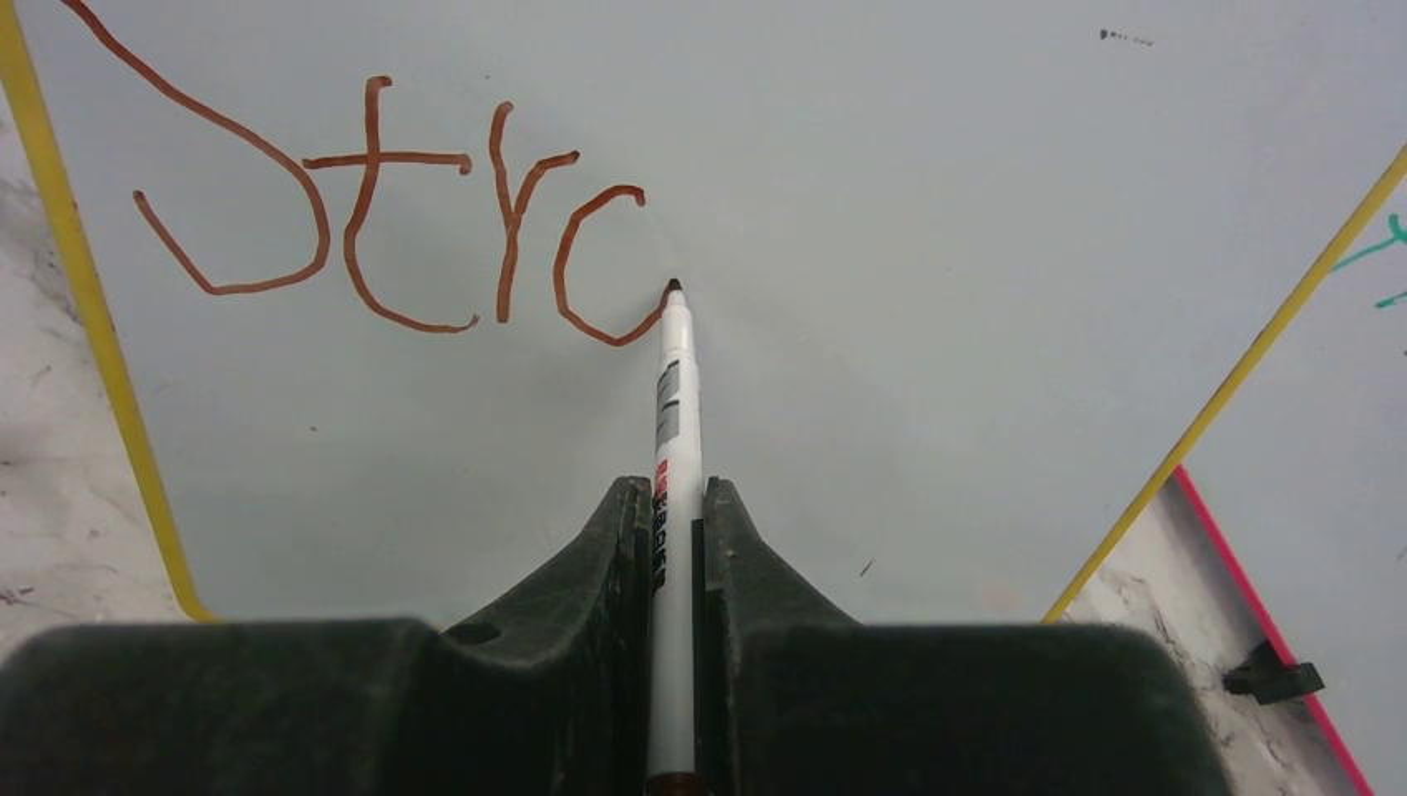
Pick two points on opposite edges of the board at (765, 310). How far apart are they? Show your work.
Real span ≈ 34.4 cm
Endpoints: (85, 310), (1275, 310)
Span in the image = 1275 − 85 = 1190 px
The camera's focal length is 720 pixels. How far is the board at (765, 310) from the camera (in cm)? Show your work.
Depth = focal length × real span ÷ span in the image = 720 × 34.4 ÷ 1190 = 20.8 cm
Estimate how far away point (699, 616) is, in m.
0.11
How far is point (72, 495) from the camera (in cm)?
28.2
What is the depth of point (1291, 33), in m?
0.18
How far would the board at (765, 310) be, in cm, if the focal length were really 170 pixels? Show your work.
Depth = focal length × real span ÷ span in the image = 170 × 34.4 ÷ 1190 = 4.9 cm
